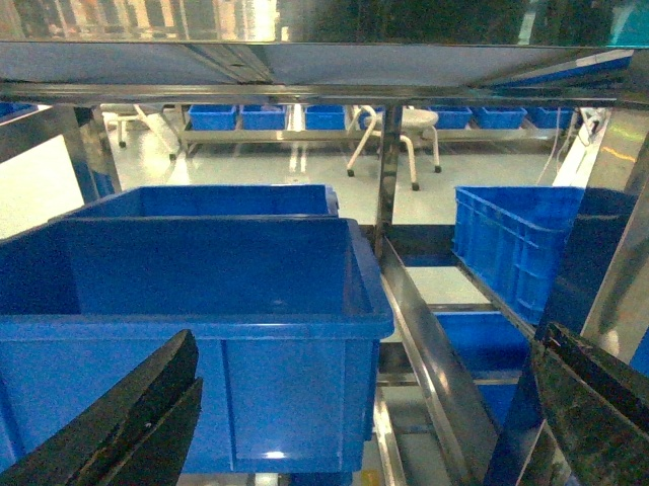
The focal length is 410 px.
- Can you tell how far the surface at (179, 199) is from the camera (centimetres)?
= 99
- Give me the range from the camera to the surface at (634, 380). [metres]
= 0.08
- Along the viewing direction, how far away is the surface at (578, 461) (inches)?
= 3
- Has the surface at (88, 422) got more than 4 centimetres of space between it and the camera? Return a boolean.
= True
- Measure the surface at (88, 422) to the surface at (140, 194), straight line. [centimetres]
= 101
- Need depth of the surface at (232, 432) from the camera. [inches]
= 14
